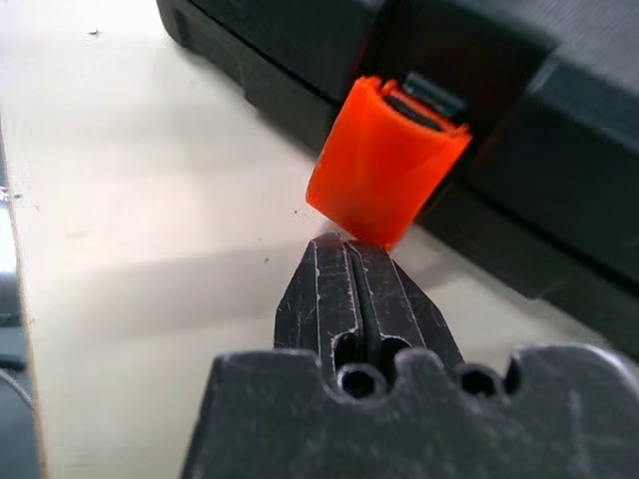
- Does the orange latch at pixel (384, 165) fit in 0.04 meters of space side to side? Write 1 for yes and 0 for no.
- 1
